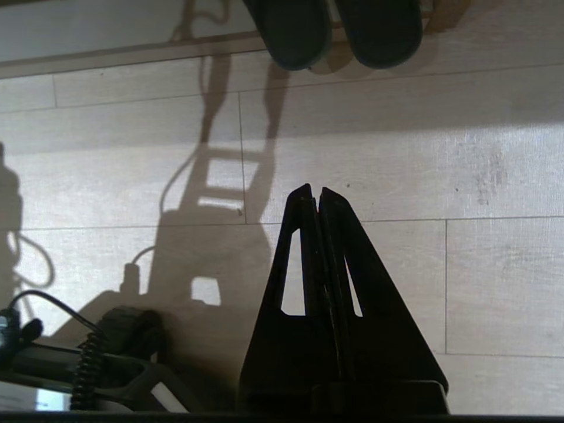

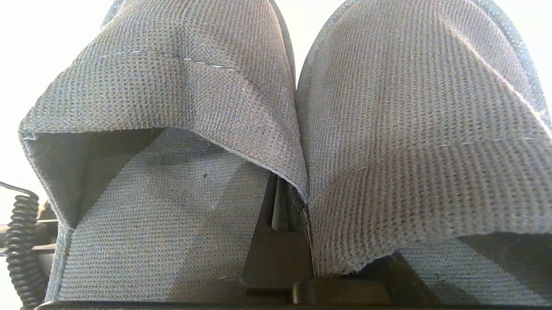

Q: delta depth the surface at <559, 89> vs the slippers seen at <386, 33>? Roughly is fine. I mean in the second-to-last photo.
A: 7 centimetres
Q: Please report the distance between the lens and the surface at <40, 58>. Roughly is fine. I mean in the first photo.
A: 55 centimetres
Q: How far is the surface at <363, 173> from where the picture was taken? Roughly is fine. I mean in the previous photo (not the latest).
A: 54 centimetres
